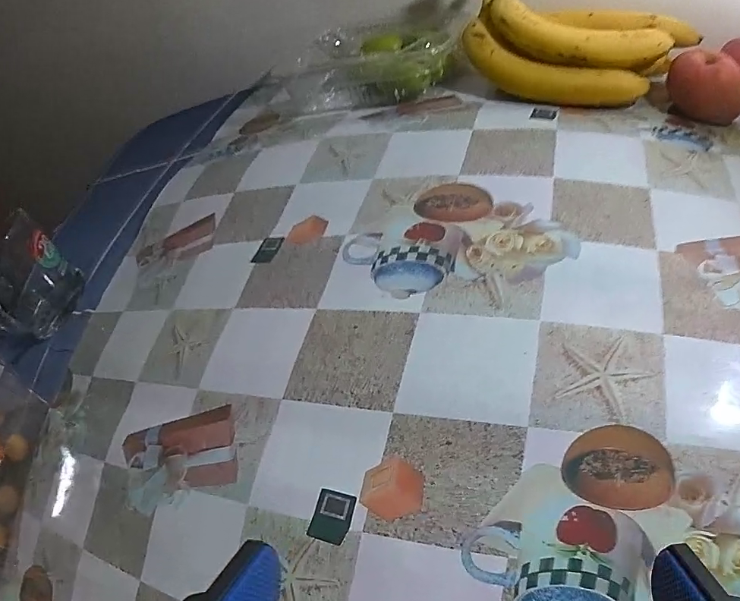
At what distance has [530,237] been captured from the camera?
0.881 ft

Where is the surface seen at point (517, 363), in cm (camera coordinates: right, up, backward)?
(7.2, -3.0, -22.0)

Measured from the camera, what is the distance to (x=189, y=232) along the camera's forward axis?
39.3cm

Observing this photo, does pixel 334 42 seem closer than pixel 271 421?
No

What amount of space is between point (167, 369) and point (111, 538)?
0.388ft

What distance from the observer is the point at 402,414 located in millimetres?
222

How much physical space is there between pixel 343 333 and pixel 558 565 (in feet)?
0.550

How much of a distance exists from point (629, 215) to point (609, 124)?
11.2 centimetres

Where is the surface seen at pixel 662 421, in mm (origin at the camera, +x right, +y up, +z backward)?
(133, -51, -177)

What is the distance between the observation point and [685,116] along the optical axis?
1.036 feet

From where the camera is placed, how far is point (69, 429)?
0.305 m

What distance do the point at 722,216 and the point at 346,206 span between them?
0.259 meters

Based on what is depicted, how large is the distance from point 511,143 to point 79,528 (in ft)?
1.351

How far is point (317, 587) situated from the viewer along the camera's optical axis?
0.180 meters

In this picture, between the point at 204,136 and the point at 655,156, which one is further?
the point at 204,136

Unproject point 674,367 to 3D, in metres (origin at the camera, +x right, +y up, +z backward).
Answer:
(0.148, -0.027, -0.192)

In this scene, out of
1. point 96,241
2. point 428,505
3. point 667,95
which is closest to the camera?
point 428,505

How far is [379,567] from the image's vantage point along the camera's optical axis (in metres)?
0.178

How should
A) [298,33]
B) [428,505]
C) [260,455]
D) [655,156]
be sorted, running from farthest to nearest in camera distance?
1. [298,33]
2. [655,156]
3. [260,455]
4. [428,505]

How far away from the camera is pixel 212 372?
28.2cm

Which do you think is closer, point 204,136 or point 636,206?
point 636,206

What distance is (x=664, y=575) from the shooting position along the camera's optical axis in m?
0.078
